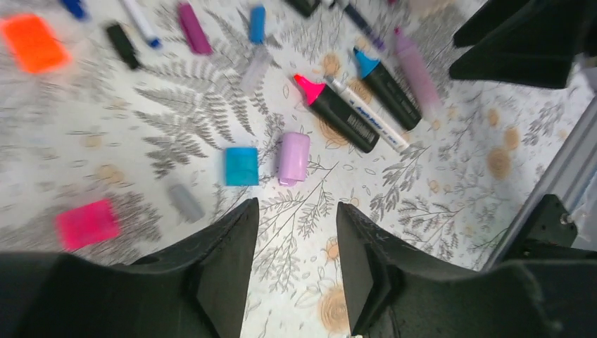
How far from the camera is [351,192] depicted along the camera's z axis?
288 millimetres

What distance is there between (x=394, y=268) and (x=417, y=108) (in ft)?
0.958

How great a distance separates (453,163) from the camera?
13.25 inches

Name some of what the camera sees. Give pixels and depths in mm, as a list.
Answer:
- slim black cap (123, 44): 219 mm
- orange cap (32, 44): 200 mm

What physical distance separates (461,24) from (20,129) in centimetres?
43.8

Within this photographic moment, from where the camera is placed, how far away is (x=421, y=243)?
0.312 m

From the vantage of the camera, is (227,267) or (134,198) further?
(134,198)

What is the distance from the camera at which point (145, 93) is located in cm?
23.0

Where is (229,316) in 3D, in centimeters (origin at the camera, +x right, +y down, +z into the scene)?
(-2.3, 4.7, 9.8)

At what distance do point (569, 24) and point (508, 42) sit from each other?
0.032 m

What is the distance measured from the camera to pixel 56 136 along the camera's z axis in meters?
0.208

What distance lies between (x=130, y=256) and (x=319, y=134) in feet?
0.596

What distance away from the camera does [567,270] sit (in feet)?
0.108

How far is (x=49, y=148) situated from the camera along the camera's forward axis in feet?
0.676

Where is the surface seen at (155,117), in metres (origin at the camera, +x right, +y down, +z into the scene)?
(-0.111, -0.042, 0.232)

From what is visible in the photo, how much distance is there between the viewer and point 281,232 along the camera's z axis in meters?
0.260

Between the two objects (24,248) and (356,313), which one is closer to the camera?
(356,313)

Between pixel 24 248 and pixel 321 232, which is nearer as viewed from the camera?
pixel 24 248
